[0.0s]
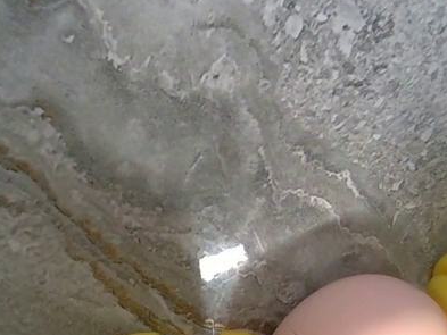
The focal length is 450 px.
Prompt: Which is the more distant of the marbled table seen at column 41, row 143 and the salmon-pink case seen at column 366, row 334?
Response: the salmon-pink case

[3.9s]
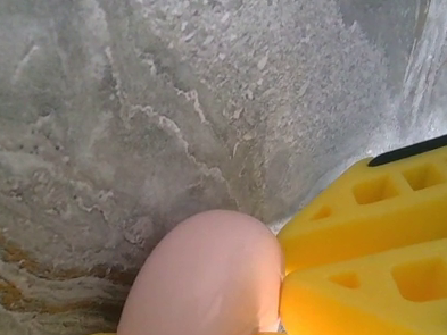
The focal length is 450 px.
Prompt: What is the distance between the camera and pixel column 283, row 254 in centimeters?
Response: 10.7 centimeters

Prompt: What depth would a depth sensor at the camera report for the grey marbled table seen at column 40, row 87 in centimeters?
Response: 6.4 centimeters

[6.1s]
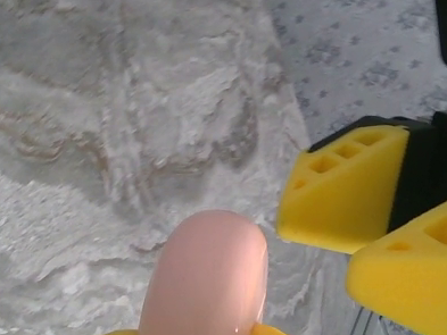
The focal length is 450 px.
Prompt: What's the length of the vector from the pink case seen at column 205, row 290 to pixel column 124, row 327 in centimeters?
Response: 24.0 centimeters

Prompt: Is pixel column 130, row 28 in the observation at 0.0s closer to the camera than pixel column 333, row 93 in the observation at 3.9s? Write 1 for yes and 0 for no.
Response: 1

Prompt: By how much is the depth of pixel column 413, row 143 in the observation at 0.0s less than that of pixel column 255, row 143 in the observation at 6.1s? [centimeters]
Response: 39.8 centimeters

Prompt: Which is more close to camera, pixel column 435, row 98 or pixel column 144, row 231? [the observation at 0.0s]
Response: pixel column 144, row 231

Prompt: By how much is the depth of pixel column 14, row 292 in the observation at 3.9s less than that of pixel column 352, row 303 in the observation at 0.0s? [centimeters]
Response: 2.8 centimeters

